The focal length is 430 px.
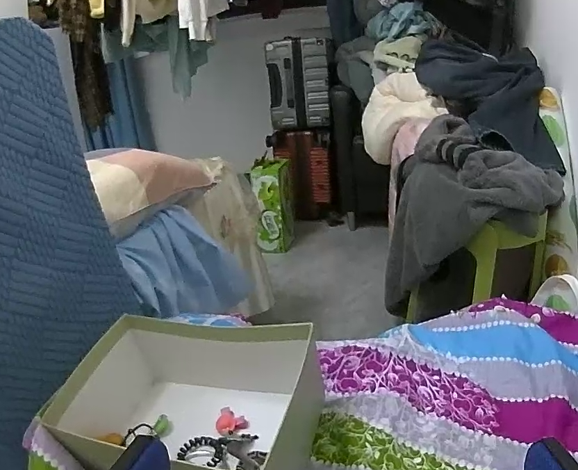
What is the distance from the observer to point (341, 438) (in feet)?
1.27

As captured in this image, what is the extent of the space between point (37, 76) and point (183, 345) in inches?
15.23

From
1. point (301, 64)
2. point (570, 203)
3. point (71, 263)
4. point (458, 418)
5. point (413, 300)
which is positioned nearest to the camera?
point (458, 418)

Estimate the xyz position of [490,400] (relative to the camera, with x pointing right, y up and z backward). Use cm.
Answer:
(22.4, -18.0, -41.1)

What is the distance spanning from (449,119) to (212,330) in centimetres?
79.3

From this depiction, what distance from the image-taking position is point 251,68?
7.526ft

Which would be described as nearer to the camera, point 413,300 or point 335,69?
point 413,300

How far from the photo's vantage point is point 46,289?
45.0cm

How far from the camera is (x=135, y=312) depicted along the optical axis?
0.60 meters

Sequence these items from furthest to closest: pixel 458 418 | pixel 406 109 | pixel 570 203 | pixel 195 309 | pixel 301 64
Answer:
pixel 301 64 > pixel 406 109 > pixel 570 203 > pixel 195 309 > pixel 458 418

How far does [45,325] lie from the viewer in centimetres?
44.3

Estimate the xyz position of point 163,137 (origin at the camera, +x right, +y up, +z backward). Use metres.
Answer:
(-0.809, 0.646, -2.633)

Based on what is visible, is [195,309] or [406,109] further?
[406,109]

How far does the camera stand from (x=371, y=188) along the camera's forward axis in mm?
1731

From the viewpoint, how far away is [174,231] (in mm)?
746

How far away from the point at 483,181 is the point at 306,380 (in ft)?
1.99

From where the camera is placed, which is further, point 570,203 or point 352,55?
point 352,55

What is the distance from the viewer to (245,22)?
2.15 metres

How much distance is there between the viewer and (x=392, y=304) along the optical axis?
1142mm

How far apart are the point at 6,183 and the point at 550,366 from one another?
668 millimetres

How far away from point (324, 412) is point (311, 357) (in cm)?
9.3

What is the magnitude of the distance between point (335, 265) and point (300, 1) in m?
1.43

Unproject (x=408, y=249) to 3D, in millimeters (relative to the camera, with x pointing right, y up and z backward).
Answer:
(286, -30, -999)
